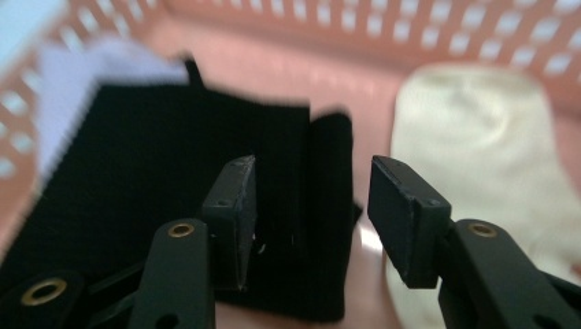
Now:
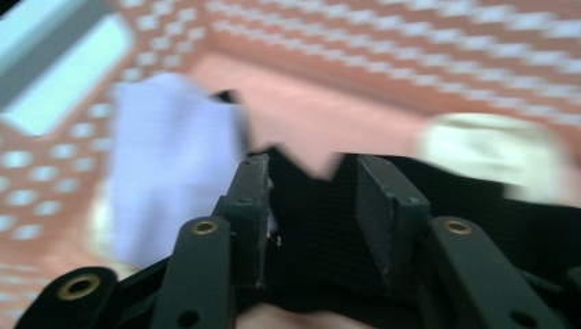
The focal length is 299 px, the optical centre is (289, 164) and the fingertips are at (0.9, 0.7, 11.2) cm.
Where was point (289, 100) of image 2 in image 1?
[255, 61]
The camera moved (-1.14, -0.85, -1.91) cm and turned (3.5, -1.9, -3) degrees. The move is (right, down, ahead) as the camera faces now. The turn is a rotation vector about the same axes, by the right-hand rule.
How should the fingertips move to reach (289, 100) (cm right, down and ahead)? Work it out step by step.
Match in image 1: (255, 61)
Lens distortion: small
Without the rotation = (255, 61) rotated by (-3.5, 1.9, 3) degrees = (270, 80)
Parallax in y = 80 - 100 = -20 px
Pixels from centre = 80 - 164 = -84 px
Depth = (focal length * move down - pixels from centre * move ahead) / parallax = (299 * (-0.85) - (-84) * (-1.91)) / (-20) = (-254.15 - 160.44) / (-20) = -414.59 / (-20) = 20.7 cm
Right of the camera = (x - centre x) * depth / focal length = (289 - 289) * 20.7 / 299 = 0.0 cm
Down from the camera = (y - centre y) * depth / focal length = (100 - 164) * 20.7 / 299 = -4.4 cm
Offset = (right, down, depth) - fingertips = (0.0, -4.4, 20.7) - (0.9, 0.7, 11.2) = (-0.9, -5.1, 9.5) cm
Between the fingers? no
